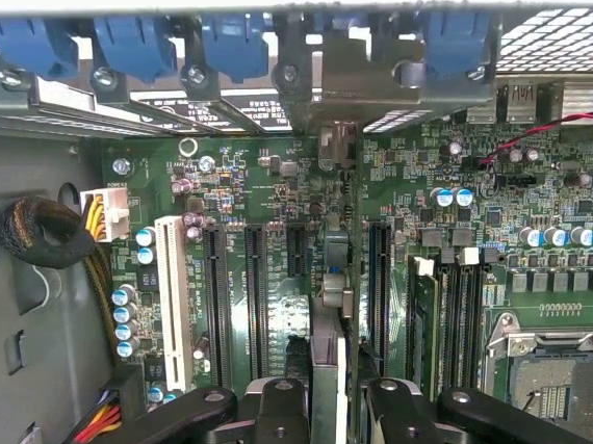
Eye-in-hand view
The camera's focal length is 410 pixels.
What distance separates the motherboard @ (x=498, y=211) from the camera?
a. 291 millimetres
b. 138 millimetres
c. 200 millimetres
c
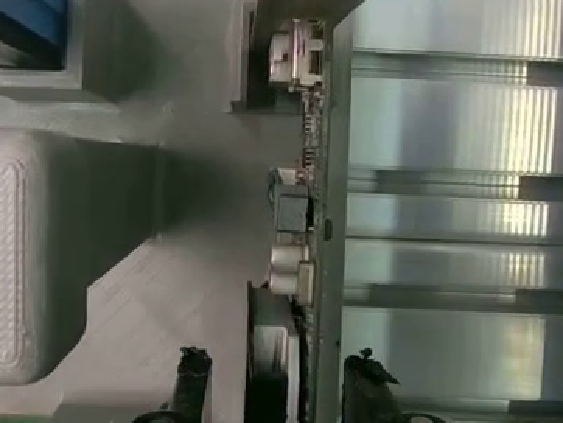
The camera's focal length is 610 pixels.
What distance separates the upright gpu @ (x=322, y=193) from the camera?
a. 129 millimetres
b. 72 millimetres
a
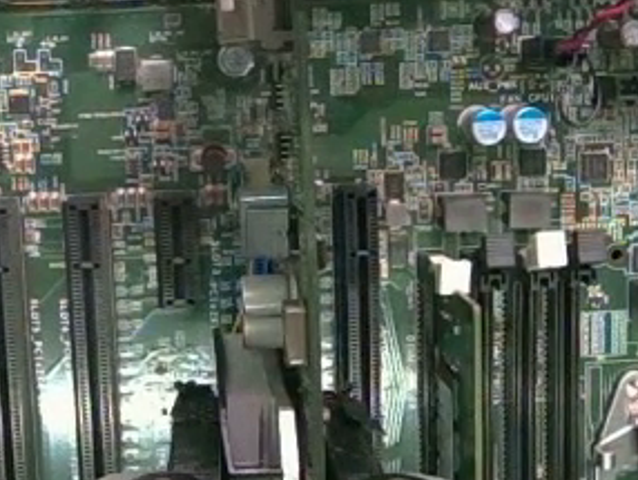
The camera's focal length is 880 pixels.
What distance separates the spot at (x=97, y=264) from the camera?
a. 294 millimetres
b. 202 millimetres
b
